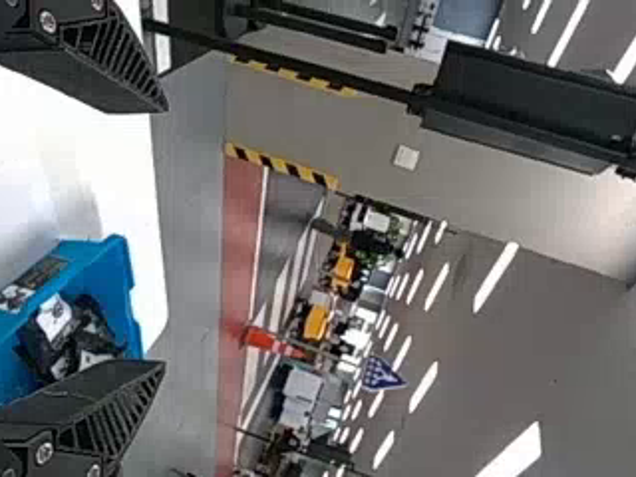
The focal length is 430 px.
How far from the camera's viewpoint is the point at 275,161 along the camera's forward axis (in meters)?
2.824

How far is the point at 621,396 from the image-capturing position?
2386mm

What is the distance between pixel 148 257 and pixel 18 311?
35.7cm

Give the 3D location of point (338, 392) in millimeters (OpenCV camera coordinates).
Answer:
(441, 3261, 9089)

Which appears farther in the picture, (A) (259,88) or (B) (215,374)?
(B) (215,374)

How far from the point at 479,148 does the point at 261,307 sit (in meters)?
3.950

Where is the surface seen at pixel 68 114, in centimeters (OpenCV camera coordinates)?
(-30.1, -15.0, 51.7)

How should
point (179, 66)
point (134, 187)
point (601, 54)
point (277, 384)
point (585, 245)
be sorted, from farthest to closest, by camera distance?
point (277, 384)
point (601, 54)
point (585, 245)
point (179, 66)
point (134, 187)

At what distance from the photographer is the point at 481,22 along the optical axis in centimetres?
1127.1

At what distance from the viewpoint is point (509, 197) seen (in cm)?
246.9

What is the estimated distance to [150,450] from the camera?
345.4 centimetres

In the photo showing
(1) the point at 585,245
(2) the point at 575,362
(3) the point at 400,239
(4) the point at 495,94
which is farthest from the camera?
(3) the point at 400,239

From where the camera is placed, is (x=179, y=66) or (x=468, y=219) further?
(x=468, y=219)

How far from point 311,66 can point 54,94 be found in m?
1.262

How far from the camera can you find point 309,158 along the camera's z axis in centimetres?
272.3

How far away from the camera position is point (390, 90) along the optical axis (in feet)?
5.144

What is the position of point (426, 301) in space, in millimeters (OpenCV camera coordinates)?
(2008, 1162, 7964)

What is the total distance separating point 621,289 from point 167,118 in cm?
290.9

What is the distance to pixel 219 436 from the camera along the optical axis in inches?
230.80

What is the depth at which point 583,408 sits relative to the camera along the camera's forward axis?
8.803 feet

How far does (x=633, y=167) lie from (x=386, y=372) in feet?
14.649

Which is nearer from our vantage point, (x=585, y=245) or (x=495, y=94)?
(x=495, y=94)

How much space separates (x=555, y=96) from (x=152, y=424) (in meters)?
3.378
